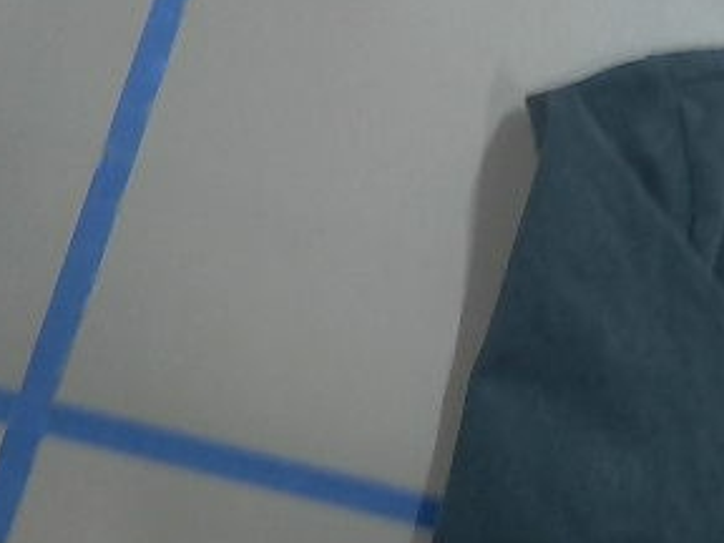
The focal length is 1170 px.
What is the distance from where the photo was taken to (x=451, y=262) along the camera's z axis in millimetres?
377

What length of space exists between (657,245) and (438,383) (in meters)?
0.090

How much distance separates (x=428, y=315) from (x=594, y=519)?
82 millimetres

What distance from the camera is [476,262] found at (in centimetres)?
37.9

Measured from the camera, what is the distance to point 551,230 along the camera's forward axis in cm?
38.1

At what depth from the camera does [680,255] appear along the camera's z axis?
15.21 inches

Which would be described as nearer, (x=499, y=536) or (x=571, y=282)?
(x=499, y=536)

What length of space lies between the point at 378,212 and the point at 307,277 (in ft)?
0.108

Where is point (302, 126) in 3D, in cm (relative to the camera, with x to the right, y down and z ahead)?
(-1.9, -4.7, 38.2)

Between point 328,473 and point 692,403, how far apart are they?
12.1 cm

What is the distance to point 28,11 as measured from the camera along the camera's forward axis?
376 millimetres

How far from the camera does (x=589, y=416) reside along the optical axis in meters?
0.360

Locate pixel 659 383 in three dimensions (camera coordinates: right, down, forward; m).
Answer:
(0.095, 0.036, 0.368)

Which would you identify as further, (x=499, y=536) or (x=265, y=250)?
(x=265, y=250)

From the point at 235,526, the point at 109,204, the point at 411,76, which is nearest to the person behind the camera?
the point at 235,526

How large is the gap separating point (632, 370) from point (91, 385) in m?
0.165

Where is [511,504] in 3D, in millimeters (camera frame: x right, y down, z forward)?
(45, 70, 345)

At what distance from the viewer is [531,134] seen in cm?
40.0

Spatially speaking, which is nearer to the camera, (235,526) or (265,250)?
(235,526)

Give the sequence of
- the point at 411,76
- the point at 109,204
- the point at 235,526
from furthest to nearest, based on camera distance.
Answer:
the point at 411,76
the point at 109,204
the point at 235,526

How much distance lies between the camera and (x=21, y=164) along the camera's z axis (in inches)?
14.11

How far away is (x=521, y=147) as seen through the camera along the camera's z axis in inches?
15.66

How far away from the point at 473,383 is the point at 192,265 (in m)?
0.093
